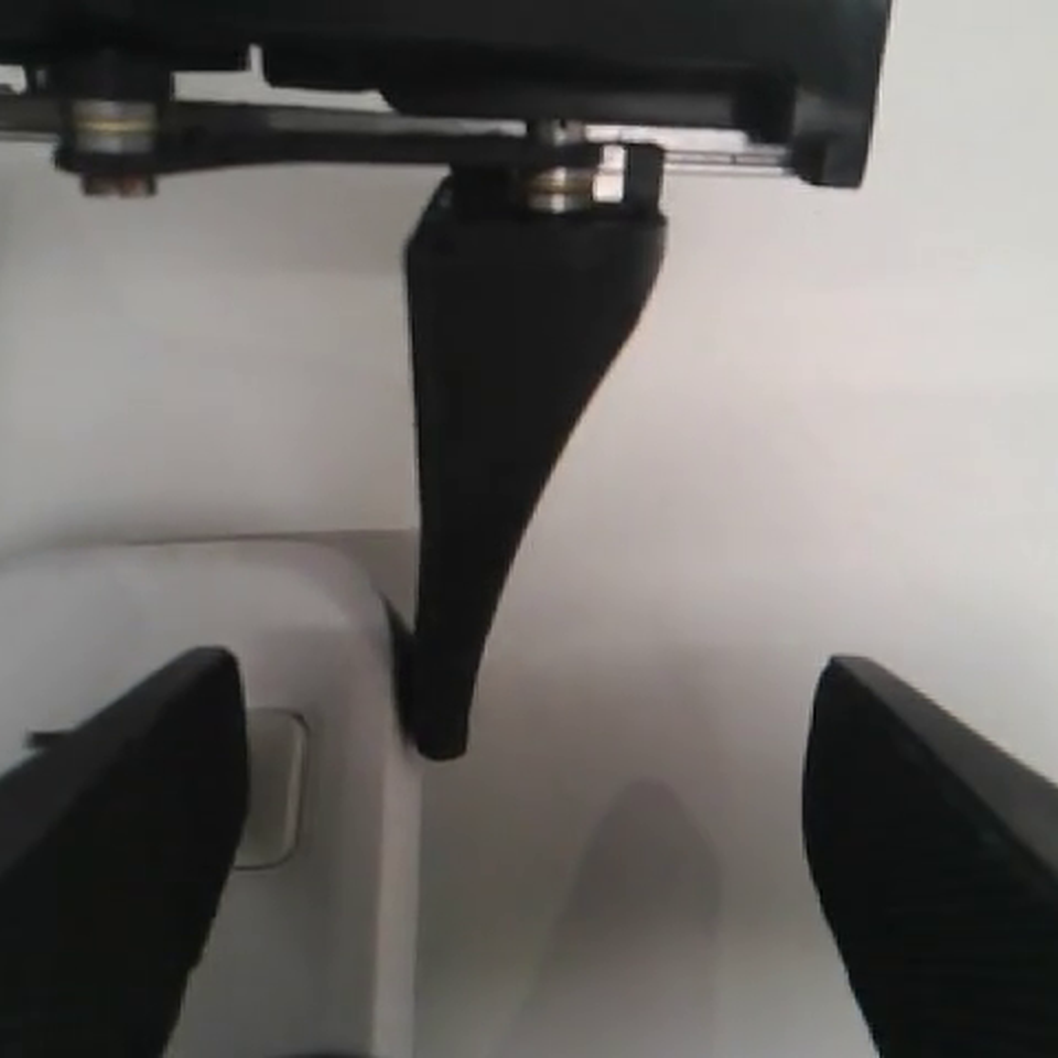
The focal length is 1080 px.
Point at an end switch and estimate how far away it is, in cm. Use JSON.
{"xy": [276, 790], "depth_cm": 12.8}
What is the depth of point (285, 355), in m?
0.185
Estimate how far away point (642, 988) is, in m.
0.141
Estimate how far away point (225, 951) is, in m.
0.122
